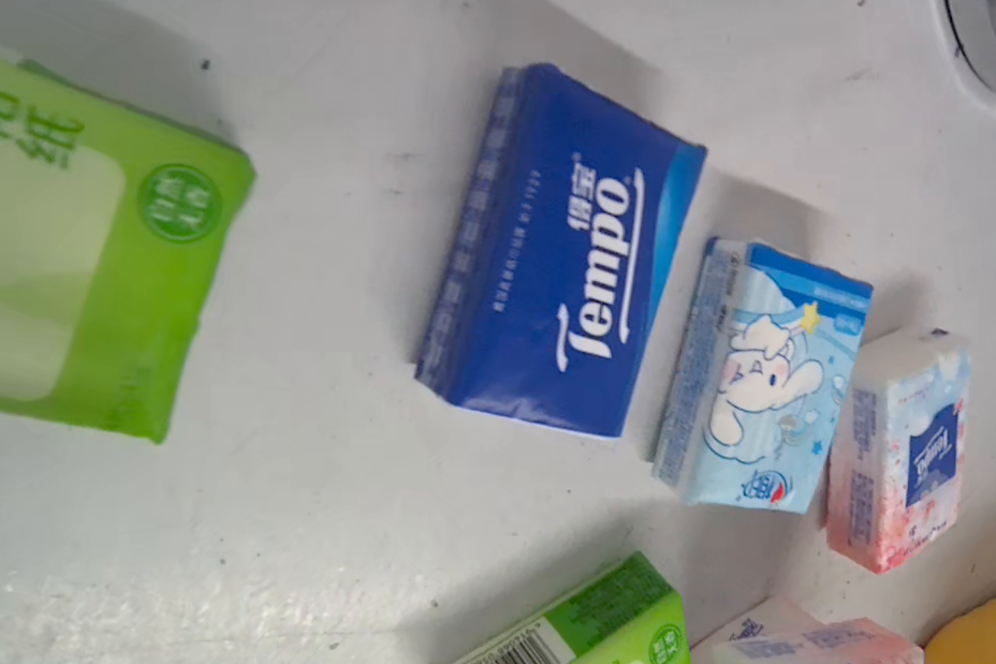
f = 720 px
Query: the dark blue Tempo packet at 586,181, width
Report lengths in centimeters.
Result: I'd put it at 5.3 cm.
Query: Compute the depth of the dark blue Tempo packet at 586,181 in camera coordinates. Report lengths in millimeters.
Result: That's 162 mm.
